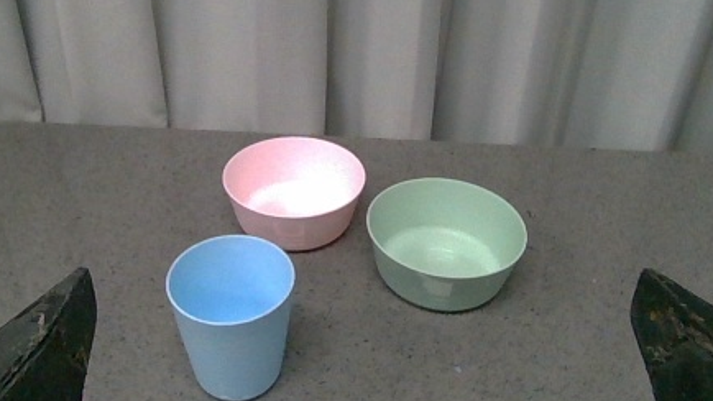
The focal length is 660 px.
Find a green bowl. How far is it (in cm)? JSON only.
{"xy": [447, 237], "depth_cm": 53.9}
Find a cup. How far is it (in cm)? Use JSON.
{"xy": [232, 283], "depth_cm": 43.3}
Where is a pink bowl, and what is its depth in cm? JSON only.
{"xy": [293, 188], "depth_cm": 60.3}
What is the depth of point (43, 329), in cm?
8.2
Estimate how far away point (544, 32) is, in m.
0.634
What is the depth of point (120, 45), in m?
0.654
